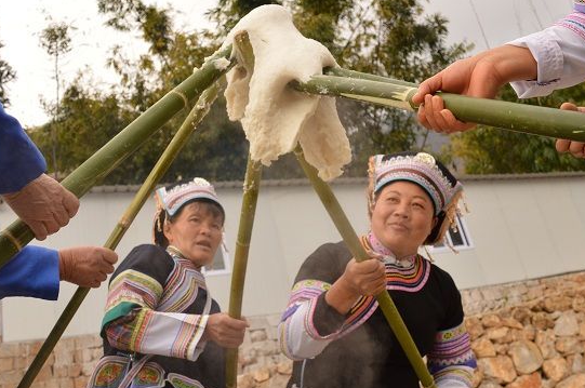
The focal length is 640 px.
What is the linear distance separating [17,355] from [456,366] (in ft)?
21.4

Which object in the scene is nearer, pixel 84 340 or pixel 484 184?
pixel 84 340

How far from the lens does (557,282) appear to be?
11799 mm

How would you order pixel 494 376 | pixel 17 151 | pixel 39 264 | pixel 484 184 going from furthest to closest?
pixel 484 184, pixel 494 376, pixel 39 264, pixel 17 151

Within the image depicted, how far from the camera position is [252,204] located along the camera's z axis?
2637 millimetres

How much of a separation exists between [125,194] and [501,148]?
11736mm

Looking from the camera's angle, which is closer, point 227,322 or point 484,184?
point 227,322

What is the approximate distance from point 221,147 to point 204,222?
5093 millimetres

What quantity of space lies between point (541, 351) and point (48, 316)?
5911mm

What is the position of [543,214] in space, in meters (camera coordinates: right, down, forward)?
(4.95, 0.40, 12.69)

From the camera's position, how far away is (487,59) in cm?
149

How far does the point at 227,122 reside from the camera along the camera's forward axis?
299 inches

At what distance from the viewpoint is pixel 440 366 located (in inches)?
112

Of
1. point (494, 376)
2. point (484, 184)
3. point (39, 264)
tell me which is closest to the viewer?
point (39, 264)

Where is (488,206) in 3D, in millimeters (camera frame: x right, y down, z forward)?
(3619, 237, 11872)

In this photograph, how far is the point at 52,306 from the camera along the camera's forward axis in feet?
26.6

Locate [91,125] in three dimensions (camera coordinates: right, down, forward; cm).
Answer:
(-378, -128, 1195)

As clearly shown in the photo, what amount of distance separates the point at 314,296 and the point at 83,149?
929cm

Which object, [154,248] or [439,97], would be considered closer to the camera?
[439,97]

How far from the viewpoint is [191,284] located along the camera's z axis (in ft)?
9.06

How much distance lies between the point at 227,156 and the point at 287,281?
1786 mm

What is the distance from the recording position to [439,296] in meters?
2.80

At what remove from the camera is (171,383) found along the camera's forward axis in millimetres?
2475
